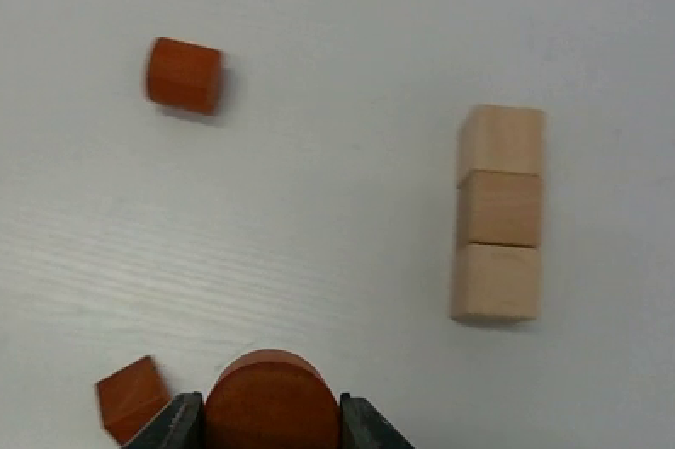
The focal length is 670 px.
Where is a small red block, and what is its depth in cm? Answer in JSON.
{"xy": [184, 75], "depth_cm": 29.0}
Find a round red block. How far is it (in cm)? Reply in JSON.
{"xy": [271, 422], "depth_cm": 13.3}
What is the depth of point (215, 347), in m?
0.307
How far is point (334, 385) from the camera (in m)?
0.304
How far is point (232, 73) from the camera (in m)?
0.318
